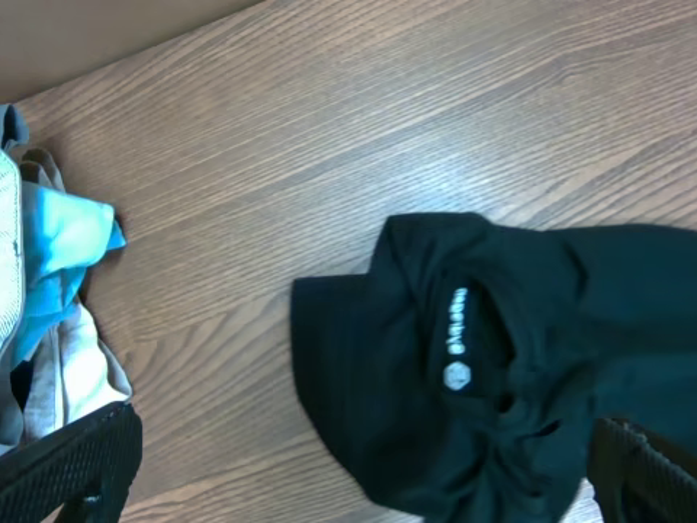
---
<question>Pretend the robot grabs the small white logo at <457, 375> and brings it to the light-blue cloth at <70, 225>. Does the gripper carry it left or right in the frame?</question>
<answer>left</answer>
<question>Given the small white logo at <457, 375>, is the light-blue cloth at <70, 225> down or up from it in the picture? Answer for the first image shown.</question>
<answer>up</answer>
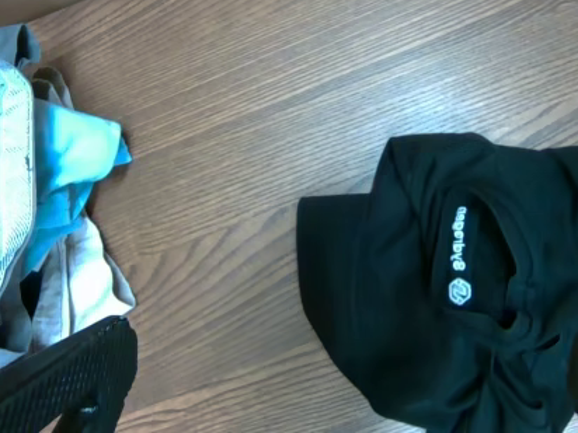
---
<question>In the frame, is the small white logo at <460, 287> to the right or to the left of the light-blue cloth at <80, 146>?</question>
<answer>right</answer>
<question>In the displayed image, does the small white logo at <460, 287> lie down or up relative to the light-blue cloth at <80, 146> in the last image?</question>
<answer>down</answer>
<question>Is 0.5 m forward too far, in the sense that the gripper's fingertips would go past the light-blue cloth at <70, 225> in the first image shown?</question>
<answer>yep</answer>
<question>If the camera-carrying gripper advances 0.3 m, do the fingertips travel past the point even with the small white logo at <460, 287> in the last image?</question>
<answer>yep</answer>
